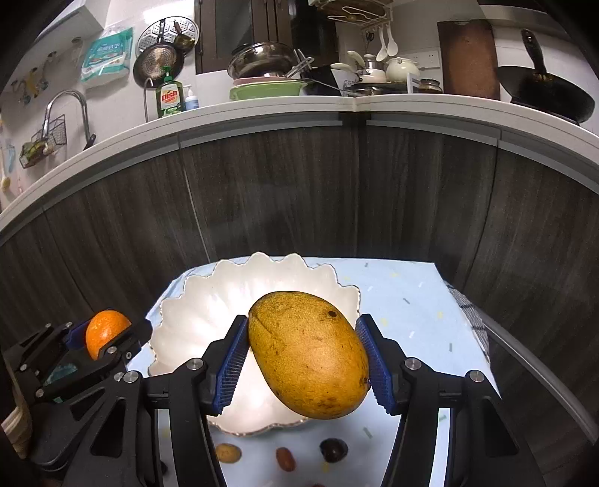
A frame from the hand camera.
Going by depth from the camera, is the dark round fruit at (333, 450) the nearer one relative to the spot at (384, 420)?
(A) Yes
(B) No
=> (A)
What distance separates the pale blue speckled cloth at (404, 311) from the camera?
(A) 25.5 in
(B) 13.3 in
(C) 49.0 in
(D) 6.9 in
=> (B)
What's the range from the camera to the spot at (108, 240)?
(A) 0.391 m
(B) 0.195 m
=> (A)
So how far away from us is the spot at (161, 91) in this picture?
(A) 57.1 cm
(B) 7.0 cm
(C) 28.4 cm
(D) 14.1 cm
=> (A)
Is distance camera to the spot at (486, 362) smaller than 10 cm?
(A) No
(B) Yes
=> (A)
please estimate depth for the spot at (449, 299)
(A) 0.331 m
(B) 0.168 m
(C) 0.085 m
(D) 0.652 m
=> (A)
